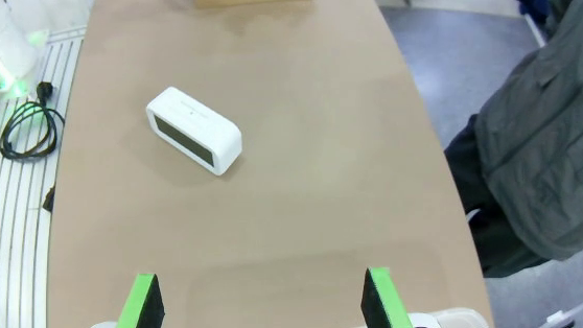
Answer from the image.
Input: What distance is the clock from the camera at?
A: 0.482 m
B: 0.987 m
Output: A
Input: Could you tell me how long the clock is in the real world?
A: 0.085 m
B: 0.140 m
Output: B
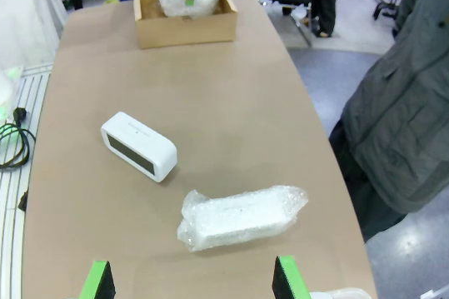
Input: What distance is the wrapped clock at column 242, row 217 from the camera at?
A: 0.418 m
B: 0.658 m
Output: A
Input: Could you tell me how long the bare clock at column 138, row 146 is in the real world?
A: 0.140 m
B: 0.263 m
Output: A
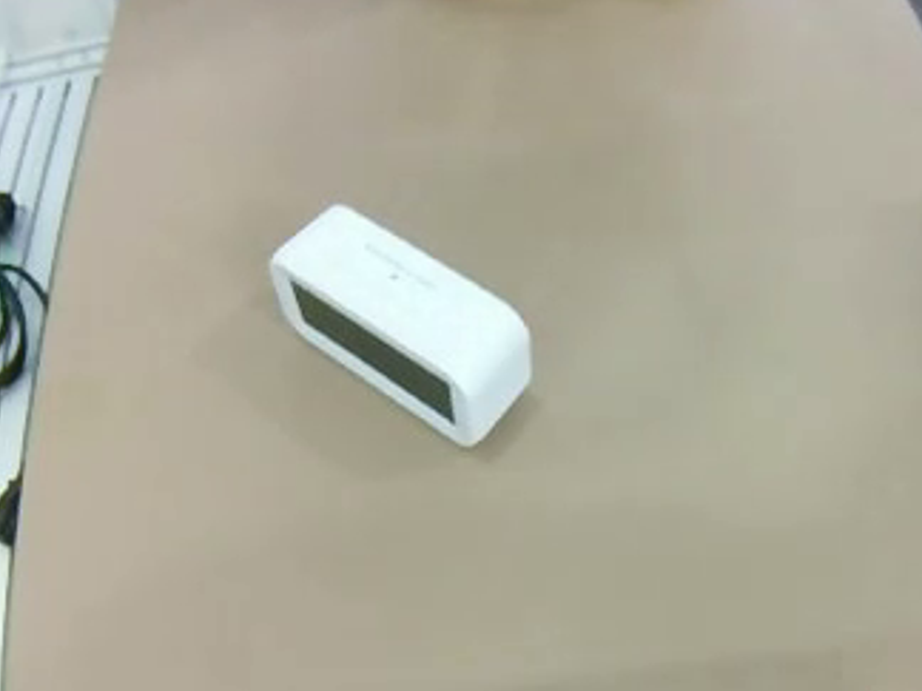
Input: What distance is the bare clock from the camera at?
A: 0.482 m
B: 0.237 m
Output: A
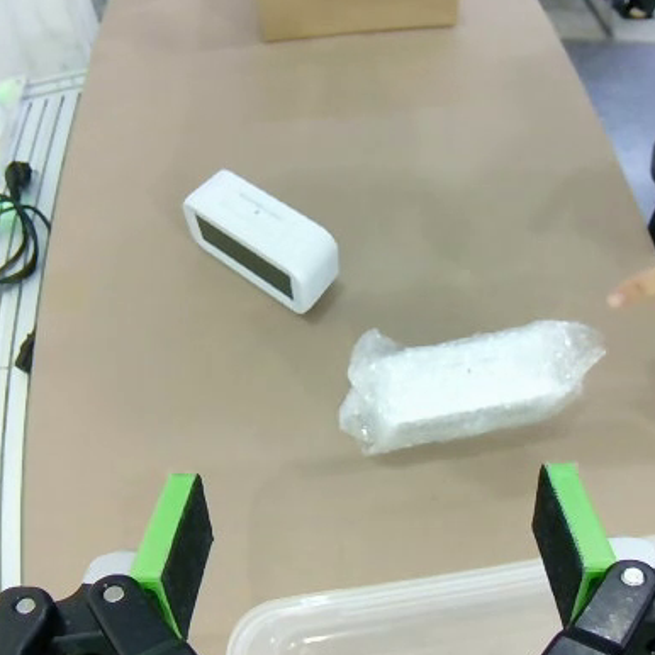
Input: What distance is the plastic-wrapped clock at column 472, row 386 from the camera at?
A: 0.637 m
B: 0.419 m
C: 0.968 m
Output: B
